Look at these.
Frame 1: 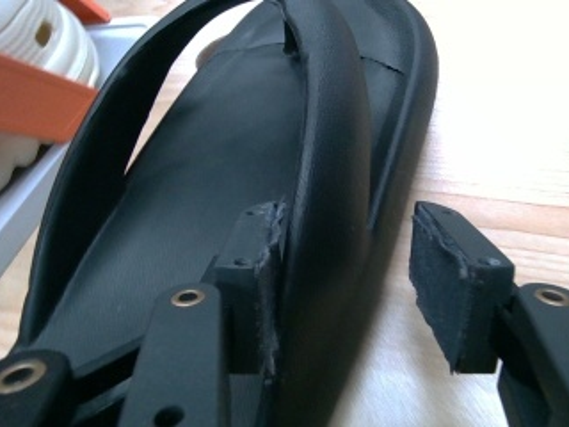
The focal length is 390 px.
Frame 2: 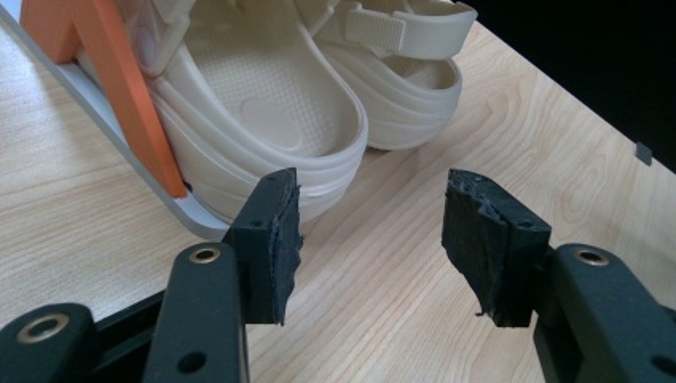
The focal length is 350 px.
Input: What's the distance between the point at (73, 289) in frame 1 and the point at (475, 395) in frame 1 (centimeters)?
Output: 14.8 centimetres
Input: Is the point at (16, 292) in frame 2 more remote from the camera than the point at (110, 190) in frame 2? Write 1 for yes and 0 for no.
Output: 0
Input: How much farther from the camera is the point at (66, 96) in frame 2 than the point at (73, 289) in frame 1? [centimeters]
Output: 3.5 centimetres
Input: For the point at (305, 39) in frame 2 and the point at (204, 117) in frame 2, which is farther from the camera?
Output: The point at (305, 39) in frame 2
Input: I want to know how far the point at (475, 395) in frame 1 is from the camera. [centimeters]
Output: 10.2 centimetres
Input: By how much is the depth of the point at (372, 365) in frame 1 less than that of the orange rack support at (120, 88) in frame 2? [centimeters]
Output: 3.3 centimetres
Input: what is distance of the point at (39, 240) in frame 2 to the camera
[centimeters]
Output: 14.8 centimetres
